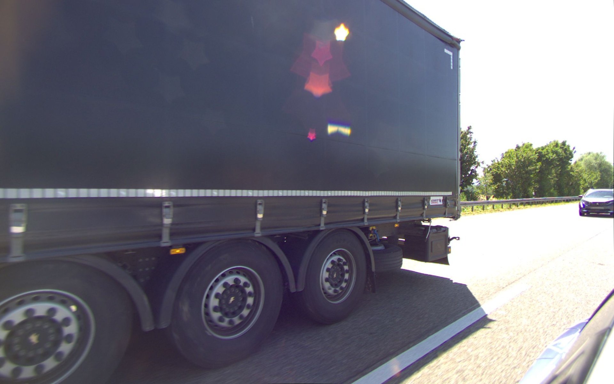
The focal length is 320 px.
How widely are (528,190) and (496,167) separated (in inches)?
278

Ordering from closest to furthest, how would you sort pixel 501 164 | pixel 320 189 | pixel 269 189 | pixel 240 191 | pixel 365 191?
pixel 240 191, pixel 269 189, pixel 320 189, pixel 365 191, pixel 501 164

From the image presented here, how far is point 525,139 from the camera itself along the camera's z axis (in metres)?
47.1

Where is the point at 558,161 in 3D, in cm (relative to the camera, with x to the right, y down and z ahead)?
(3747, -374, 4660)

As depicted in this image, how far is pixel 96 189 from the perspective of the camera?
1.90 m

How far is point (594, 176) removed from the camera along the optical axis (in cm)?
7079

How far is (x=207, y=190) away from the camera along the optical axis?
2.38 m

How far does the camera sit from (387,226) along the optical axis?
4906 mm

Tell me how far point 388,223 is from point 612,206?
70.6 feet

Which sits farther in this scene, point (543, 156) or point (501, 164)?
point (543, 156)

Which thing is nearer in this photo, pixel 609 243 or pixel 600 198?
pixel 609 243

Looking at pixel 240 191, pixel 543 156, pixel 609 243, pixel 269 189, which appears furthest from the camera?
pixel 543 156

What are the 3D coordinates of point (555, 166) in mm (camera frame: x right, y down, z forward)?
(37329, -3072, 46852)

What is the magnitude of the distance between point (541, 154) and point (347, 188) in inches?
1845

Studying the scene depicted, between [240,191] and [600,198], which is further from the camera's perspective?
[600,198]

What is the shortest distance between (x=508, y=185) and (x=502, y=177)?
2242mm

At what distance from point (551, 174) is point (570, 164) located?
475 inches

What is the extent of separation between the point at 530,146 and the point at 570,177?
25.0 metres

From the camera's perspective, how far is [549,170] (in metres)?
45.6

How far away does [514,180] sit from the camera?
39980mm

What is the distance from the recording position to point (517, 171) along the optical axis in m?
39.8

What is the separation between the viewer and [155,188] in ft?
6.95

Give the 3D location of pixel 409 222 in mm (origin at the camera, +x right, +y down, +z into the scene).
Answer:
(1823, 554, 5409)
